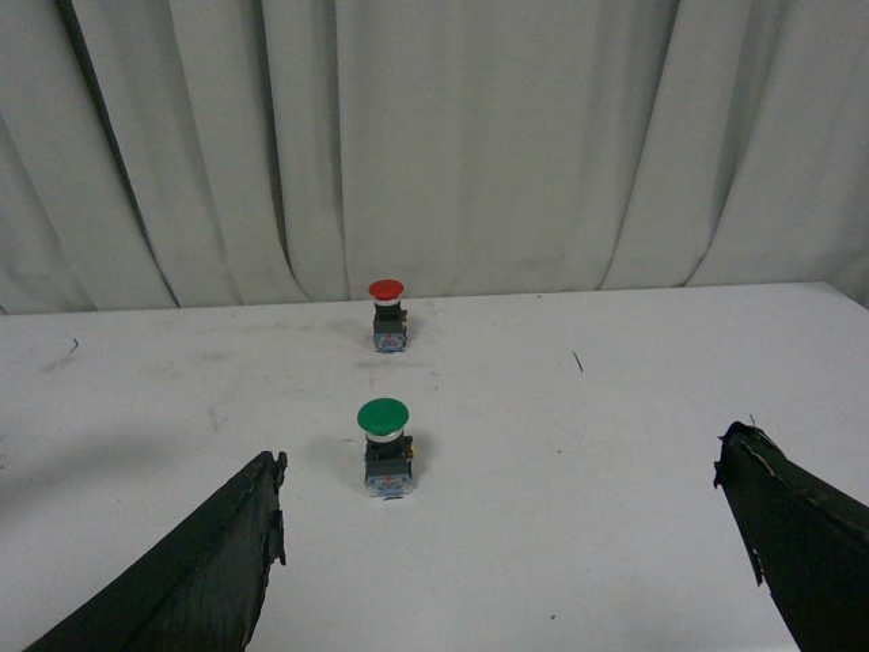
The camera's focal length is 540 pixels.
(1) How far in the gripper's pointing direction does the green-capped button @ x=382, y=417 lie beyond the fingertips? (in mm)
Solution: The green-capped button @ x=382, y=417: 240 millimetres.
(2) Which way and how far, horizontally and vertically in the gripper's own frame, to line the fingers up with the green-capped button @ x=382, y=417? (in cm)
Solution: Go 4.9 centimetres left and 18.6 centimetres down.
